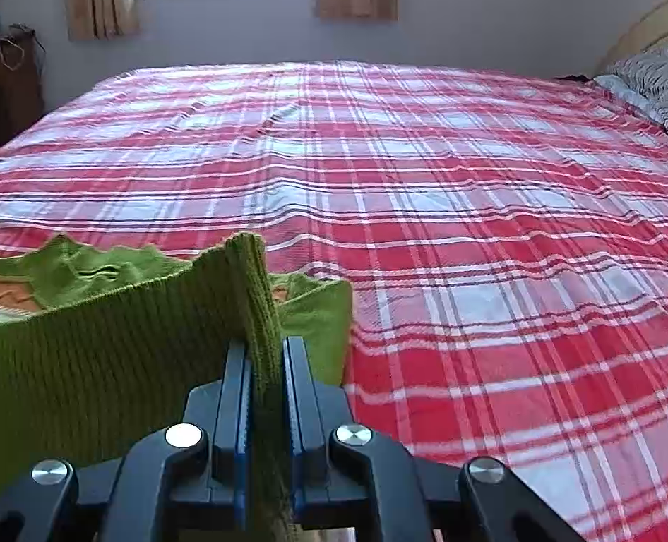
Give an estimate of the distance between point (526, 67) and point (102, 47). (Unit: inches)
87.9 inches
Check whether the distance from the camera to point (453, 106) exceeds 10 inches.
yes
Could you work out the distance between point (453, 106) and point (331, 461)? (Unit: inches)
35.2 inches
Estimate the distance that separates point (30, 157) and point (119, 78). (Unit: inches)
26.8 inches
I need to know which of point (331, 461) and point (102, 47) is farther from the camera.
point (102, 47)
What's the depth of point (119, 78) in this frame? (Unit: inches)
42.7 inches
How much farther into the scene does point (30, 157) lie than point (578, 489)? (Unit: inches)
13.6 inches
